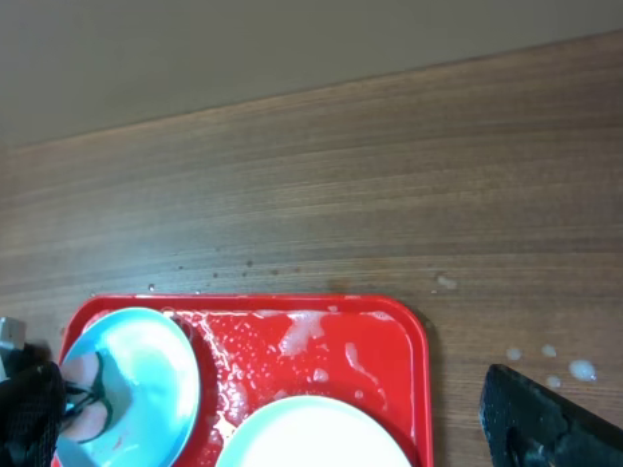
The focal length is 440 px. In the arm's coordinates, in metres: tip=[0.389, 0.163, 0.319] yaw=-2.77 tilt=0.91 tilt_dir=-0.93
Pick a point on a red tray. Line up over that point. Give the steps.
Red tray: pixel (283, 345)
Where the gripper would land: (393, 416)
Gap right in the picture ≈ -0.100 m
Gap up in the picture ≈ 0.066 m
Picture right, in the arm's axes = (cos(yaw), sin(yaw)) = (cos(-2.77), sin(-2.77)) = (-0.932, -0.363)
Picture up, in the arm's axes = (-sin(yaw), cos(yaw)) = (0.363, -0.932)
Move = gap right · picture right + gap up · picture up = -0.100 · (-0.932, -0.363) + 0.066 · (0.363, -0.932) = (0.117, -0.025) m
Goal = tip + move = (0.389, 0.163) + (0.117, -0.025) = (0.506, 0.138) m
Distance to move = √(0.117² + (-0.025)²) = 0.120 m
Lined up before moving (within 0.02 m)? 0.120 ≥ 0.02, so no
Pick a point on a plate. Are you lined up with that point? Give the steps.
Plate: pixel (152, 384)
Where the gripper would land: (393, 416)
Gap right in the picture ≈ -0.249 m
Gap up in the picture ≈ 0.031 m
Picture right, in the arm's axes = (cos(yaw), sin(yaw)) = (cos(-2.77), sin(-2.77)) = (-0.932, -0.363)
Picture up, in the arm's axes = (-sin(yaw), cos(yaw)) = (0.363, -0.932)
Move = gap right · picture right + gap up · picture up = -0.249 · (-0.932, -0.363) + 0.031 · (0.363, -0.932) = (0.243, 0.061) m
Goal = tip + move = (0.389, 0.163) + (0.243, 0.061) = (0.632, 0.224) m
Distance to move = √(0.243² + 0.061²) = 0.251 m
Lined up (within 0.02 m)? 0.251 ≥ 0.02, so no
